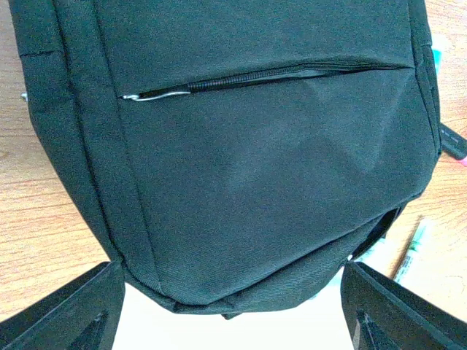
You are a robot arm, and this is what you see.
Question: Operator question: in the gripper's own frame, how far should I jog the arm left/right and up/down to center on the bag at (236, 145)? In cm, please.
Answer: Right by 0.2 cm, then up by 2.0 cm.

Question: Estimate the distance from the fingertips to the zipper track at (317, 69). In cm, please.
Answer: About 14.4 cm.

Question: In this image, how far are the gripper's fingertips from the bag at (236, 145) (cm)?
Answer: About 8.2 cm.

